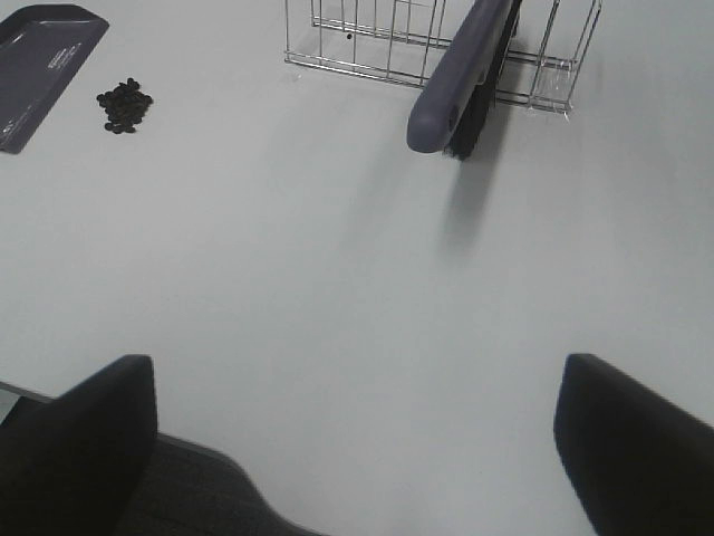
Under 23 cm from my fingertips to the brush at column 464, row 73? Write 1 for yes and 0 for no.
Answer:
0
